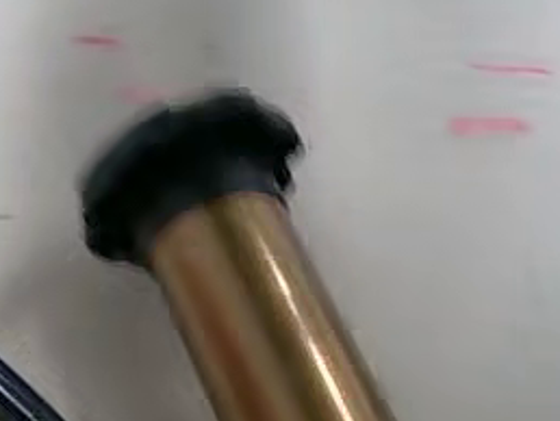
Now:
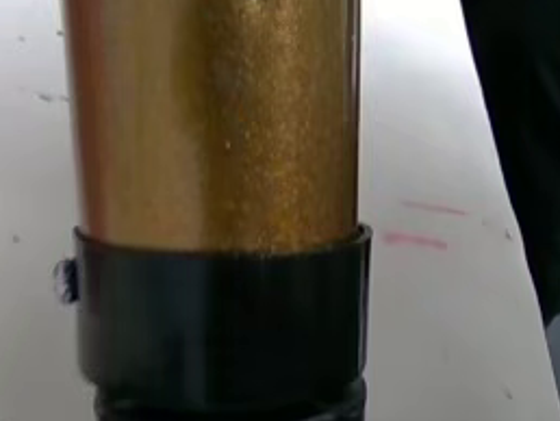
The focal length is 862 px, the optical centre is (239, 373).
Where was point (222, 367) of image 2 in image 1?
moved
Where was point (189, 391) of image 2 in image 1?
moved
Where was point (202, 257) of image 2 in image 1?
moved
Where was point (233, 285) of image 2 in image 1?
moved
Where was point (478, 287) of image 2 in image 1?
out of view
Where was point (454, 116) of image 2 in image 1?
out of view
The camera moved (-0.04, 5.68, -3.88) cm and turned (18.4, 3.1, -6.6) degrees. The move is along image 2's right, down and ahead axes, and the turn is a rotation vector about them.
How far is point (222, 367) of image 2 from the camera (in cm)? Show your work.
Same point in image 1: it moved, so can't triangulate
Estimated depth ≈ 8.3 cm
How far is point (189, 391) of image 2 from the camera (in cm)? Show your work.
Same point in image 1: it moved, so can't triangulate
Estimated depth ≈ 8.3 cm
